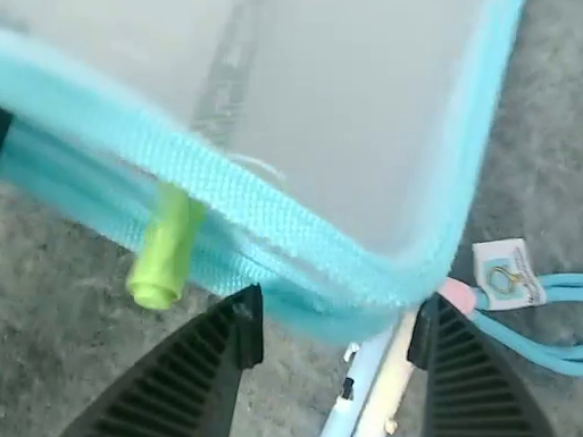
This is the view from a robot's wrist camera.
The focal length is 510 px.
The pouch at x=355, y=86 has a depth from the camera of 19.0 centimeters.
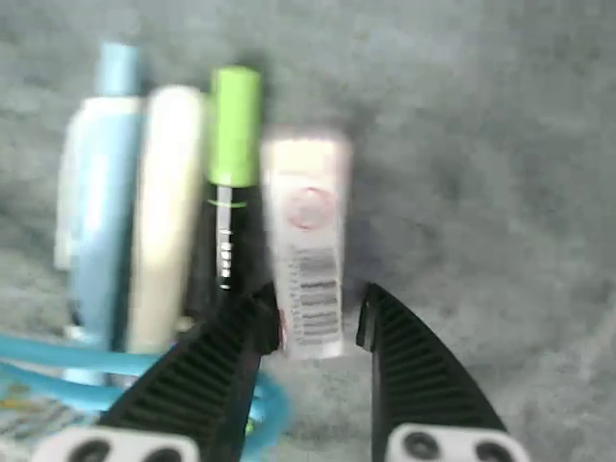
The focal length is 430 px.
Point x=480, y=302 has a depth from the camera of 12.4 centimeters.
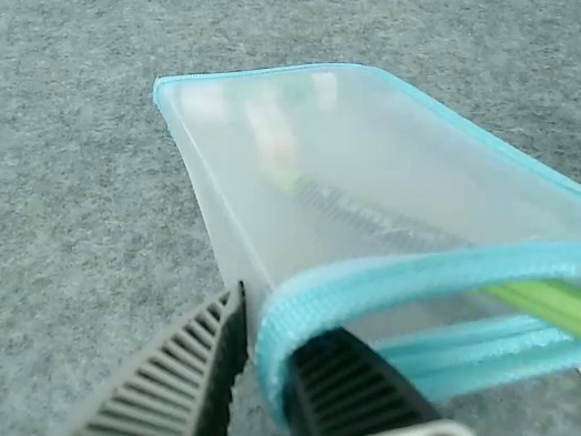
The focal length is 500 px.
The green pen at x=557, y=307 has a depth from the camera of 11.9 centimeters.
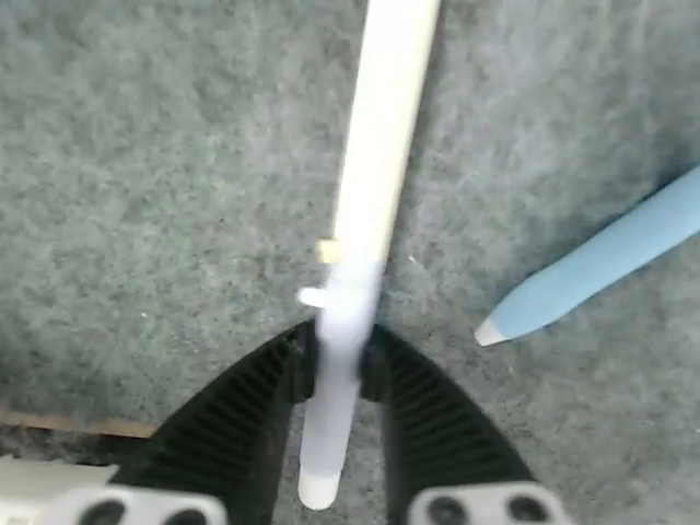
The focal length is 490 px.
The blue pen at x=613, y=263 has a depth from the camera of 10.7 centimeters.
